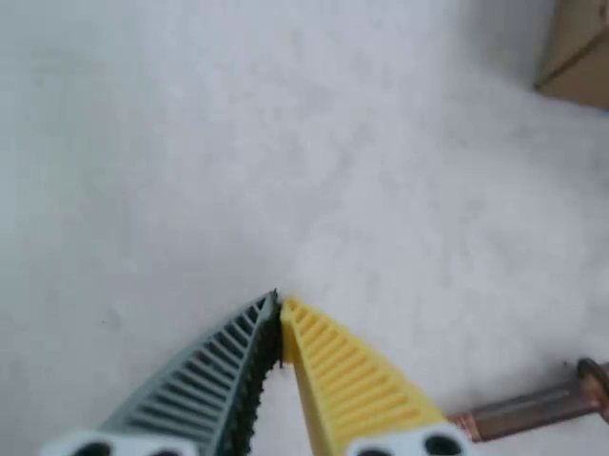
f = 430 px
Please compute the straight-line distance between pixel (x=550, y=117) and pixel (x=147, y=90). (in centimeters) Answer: 14.7 centimeters or so.
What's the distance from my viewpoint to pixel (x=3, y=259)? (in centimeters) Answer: It's about 16.0 centimeters away.
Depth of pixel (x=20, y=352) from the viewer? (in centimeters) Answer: Somewhere near 15.6 centimeters.
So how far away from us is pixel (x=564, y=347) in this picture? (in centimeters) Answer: It's about 14.3 centimeters away.
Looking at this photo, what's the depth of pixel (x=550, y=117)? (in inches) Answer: Roughly 6.0 inches.
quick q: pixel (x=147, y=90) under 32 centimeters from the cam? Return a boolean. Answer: true
